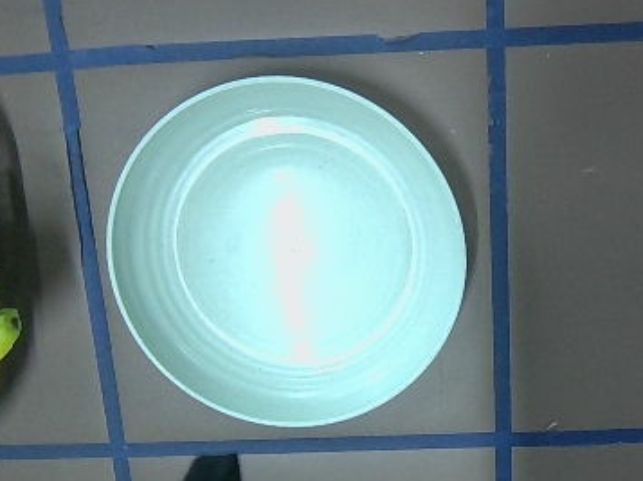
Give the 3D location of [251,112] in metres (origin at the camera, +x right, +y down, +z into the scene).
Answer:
(-0.037, -0.068, 0.463)

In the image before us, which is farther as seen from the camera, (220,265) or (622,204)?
(220,265)

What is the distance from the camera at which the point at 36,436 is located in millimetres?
547

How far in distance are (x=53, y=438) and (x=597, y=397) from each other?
0.34m

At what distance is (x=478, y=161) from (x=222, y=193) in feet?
0.47

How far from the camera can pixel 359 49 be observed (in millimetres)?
461

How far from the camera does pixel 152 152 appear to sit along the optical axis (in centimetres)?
46.9

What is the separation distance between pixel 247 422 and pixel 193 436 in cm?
3.6

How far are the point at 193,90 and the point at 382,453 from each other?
0.789 ft

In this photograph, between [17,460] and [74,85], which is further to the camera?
[17,460]

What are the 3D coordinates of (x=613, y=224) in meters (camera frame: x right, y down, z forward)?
(0.164, -0.009, 0.460)

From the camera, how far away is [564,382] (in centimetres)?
48.6

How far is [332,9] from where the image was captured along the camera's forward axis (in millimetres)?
458

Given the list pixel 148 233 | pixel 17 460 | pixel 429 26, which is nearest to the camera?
pixel 429 26

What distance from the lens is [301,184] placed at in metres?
0.47

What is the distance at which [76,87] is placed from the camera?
19.31 inches

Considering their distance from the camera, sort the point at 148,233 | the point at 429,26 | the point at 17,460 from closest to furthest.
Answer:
the point at 429,26, the point at 148,233, the point at 17,460

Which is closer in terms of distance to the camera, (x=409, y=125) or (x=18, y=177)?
(x=409, y=125)

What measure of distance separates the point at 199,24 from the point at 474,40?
0.15m

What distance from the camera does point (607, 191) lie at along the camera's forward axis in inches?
17.96

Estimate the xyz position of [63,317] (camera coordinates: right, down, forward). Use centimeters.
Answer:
(-15.2, 4.6, 52.5)

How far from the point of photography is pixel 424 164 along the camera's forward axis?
0.45 meters

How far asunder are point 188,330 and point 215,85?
0.460 feet
